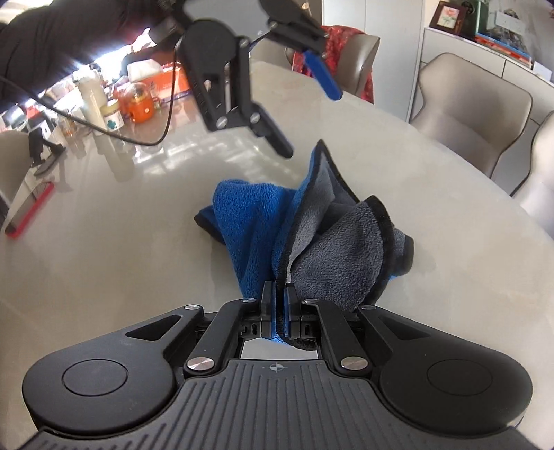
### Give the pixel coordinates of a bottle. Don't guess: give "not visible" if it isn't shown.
(92, 97)

